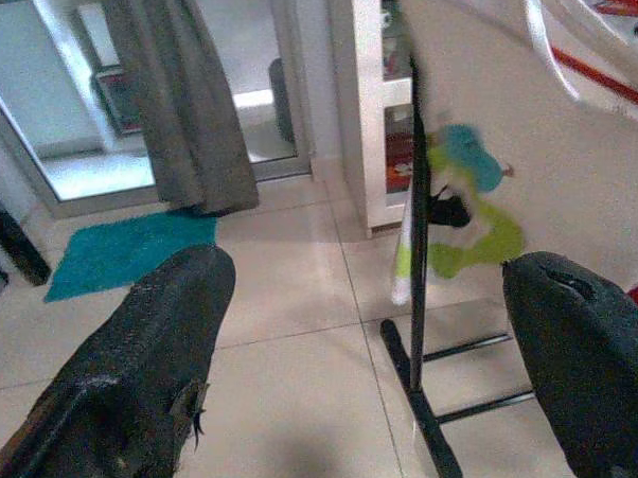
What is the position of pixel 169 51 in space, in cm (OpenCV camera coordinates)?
(-38.4, -48.1, 111.1)

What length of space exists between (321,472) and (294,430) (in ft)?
0.33

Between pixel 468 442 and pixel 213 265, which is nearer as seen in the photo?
pixel 213 265

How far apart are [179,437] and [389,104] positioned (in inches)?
41.84

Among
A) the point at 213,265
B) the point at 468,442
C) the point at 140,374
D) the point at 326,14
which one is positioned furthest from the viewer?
the point at 326,14

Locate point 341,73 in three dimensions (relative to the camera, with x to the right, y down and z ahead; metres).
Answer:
(0.062, -0.450, 1.172)

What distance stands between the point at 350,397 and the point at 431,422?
0.18 meters

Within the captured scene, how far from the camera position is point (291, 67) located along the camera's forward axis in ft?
4.38

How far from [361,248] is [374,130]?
13.95 inches

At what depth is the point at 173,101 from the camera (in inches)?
46.51

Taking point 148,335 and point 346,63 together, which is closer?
point 148,335

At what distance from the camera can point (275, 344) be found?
1.06 metres

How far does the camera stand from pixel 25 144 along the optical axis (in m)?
1.41

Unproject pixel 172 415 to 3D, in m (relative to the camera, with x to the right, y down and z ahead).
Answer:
(-0.024, 0.029, 0.071)

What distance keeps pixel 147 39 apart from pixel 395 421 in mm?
1071

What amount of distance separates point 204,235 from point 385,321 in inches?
25.99

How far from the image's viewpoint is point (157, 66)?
1.12 m

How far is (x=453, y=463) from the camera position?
0.82 meters

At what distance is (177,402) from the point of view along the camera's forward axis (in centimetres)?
7.2

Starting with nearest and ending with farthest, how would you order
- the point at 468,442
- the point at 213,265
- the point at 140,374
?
1. the point at 140,374
2. the point at 213,265
3. the point at 468,442

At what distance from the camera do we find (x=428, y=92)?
50.0 centimetres

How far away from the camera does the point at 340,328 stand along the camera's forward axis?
1080 millimetres

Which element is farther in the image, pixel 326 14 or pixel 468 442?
pixel 326 14
